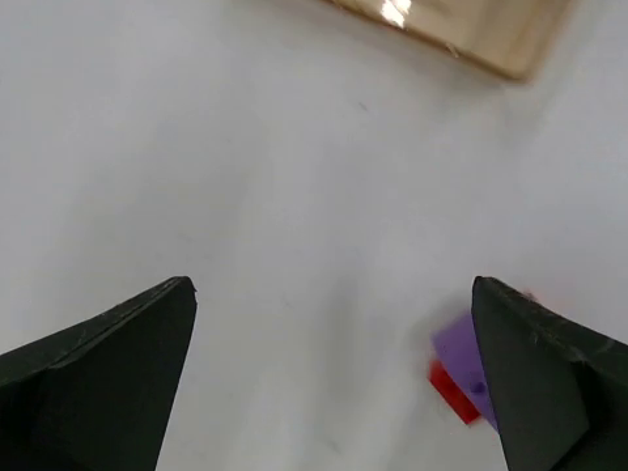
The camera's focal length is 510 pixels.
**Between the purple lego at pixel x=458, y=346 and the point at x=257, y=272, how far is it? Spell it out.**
eleven centimetres

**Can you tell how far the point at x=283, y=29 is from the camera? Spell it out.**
twenty-six centimetres

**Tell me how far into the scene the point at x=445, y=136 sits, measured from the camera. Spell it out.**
twenty-four centimetres

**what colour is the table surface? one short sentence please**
the surface is a whitish grey.

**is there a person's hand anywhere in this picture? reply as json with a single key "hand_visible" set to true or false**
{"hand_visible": false}

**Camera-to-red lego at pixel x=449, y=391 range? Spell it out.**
twenty-six centimetres

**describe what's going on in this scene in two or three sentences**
two black gripper fingers reach in from the lower left and lower right over a pale, mostly empty surface. a purple block and a red one sit together by the right finger, which partly covers them. the edge of a tan, shiny tray or bin shows at the top.

